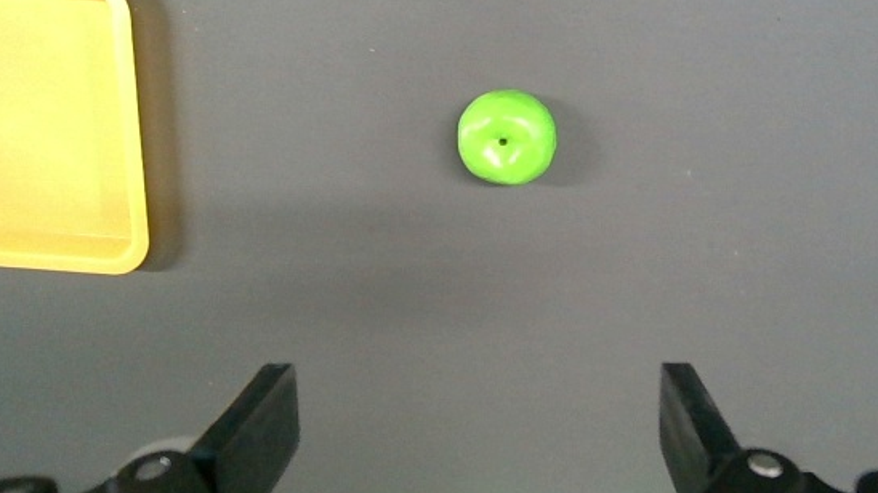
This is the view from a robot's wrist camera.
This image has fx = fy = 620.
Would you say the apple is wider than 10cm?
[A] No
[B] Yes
[A] No
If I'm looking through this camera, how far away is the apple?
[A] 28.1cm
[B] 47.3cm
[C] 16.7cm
[B] 47.3cm
